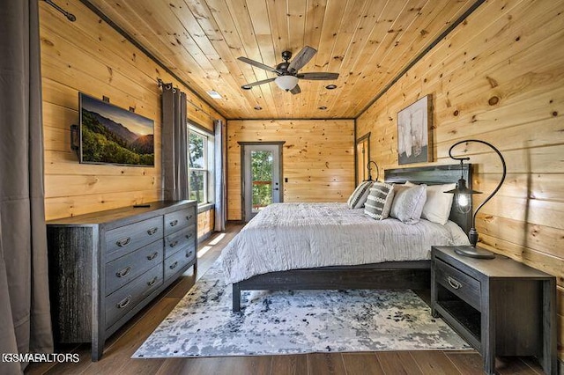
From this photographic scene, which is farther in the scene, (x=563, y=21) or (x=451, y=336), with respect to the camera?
(x=451, y=336)

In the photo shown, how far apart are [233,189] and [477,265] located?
5330 mm

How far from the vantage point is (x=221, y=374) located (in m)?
1.50

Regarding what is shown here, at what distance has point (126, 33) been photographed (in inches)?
99.0

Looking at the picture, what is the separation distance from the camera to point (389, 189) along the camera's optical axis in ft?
8.78

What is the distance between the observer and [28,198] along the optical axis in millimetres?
1463

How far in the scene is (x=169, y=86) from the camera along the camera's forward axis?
10.6ft

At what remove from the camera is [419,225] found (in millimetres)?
2264

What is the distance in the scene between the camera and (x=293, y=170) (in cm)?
621

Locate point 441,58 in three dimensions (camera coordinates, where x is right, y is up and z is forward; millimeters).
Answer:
(1730, 1404, 2639)

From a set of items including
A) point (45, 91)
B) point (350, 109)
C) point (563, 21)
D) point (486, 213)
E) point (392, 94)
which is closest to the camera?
point (563, 21)

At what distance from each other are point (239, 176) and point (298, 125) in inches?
78.5

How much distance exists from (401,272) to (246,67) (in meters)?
3.02

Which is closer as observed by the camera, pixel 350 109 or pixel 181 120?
pixel 181 120

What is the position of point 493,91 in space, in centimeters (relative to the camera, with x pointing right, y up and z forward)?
(171, 78, 197)

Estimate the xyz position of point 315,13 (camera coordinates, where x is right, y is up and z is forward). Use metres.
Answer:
(0.30, 1.56, 2.17)

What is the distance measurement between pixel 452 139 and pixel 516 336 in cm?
176

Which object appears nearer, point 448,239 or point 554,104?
point 554,104

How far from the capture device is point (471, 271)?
1.62m

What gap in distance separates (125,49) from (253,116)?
11.5ft

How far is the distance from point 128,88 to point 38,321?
221 cm

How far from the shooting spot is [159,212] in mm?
2291

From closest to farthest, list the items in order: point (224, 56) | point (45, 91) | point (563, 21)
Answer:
point (563, 21)
point (45, 91)
point (224, 56)
